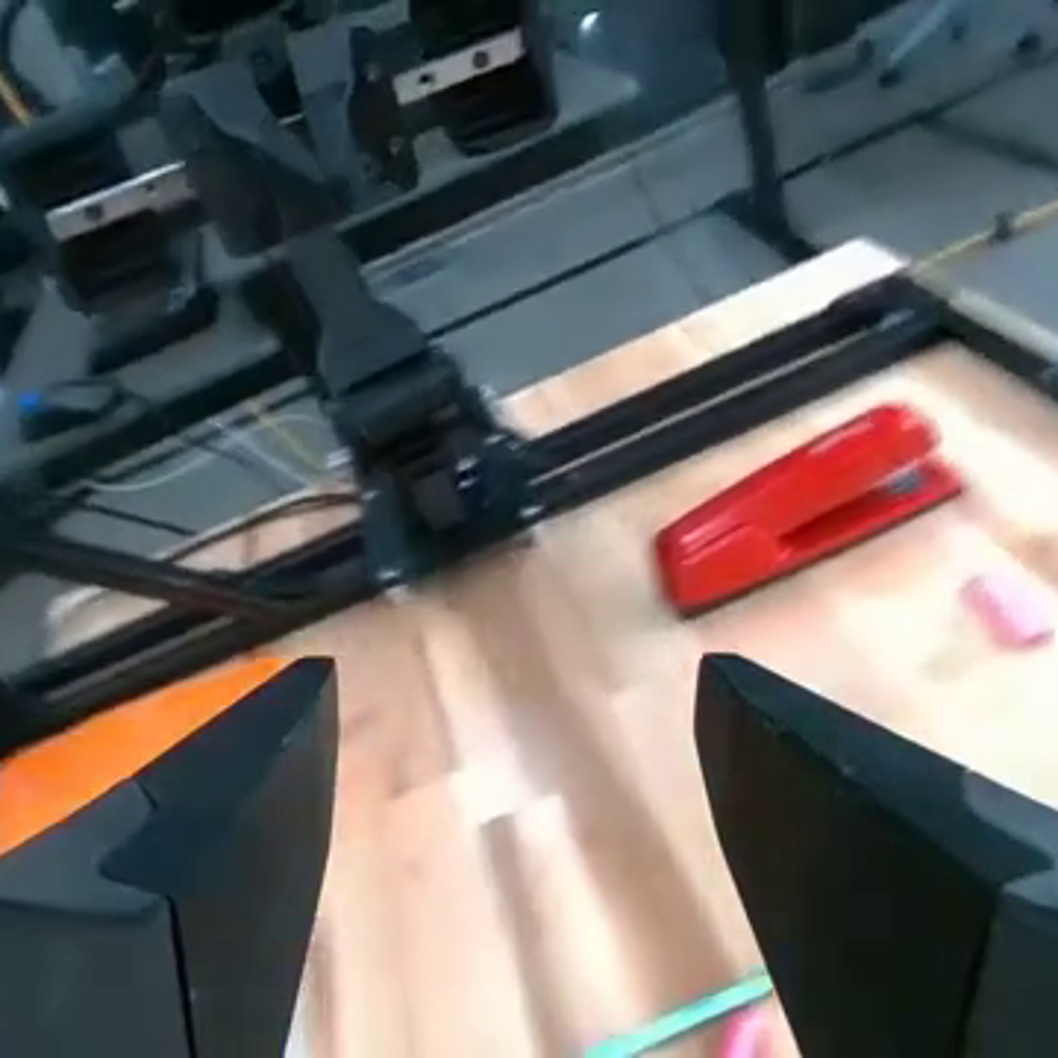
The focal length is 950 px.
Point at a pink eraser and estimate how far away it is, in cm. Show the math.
Location: (1003, 603)
Edges: (982, 576), (1036, 642)
Size in pixels = √((1036 - 982)² + (642 - 576)²) = 85 px
Actual size ≈ 4.3 cm
Distance = focal length × actual size / size in pixels = 950 × 4.3 / 85 = 48.1 cm
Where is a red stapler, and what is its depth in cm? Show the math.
Location: (862, 480)
Edges: (659, 572), (936, 442)
Size in pixels = √((936 - 659)² + (572 - 442)²) = 306 px
Actual size ≈ 16.6 cm
Distance = focal length × actual size / size in pixels = 950 × 16.6 / 306 = 51.5 cm
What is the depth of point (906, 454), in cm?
51.9
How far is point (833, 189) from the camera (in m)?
2.747
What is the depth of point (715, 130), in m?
3.401
